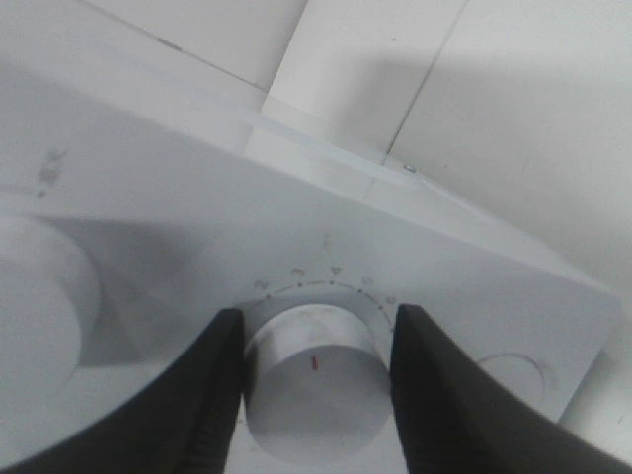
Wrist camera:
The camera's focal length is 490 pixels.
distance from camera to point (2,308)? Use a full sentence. The depth of point (2,308) is 96 mm.
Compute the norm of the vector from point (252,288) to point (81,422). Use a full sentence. The distance of point (252,288) from point (81,422) is about 54 mm.
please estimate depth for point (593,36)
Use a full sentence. Point (593,36) is at a depth of 240 mm.
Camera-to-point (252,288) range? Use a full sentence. Measured from the camera, point (252,288) is 116 mm away.
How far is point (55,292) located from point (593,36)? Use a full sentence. A straight line from point (55,292) to point (593,36) would be 255 mm long.
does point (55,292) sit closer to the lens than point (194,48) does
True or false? true
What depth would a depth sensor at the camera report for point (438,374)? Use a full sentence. Point (438,374) appears at a camera distance of 89 mm.
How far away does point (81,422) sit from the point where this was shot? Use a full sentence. Relative to the camera, point (81,422) sits at a depth of 122 mm.
